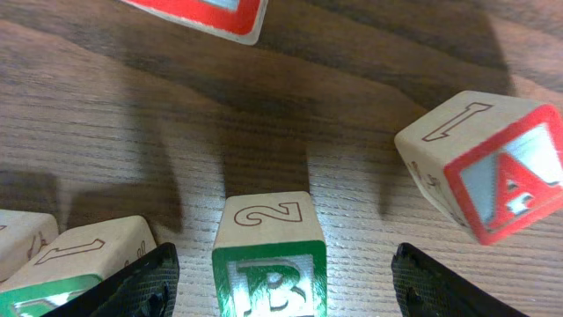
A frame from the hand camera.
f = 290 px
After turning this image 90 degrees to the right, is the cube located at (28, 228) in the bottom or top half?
top

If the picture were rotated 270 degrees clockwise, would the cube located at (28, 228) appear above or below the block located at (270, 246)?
below

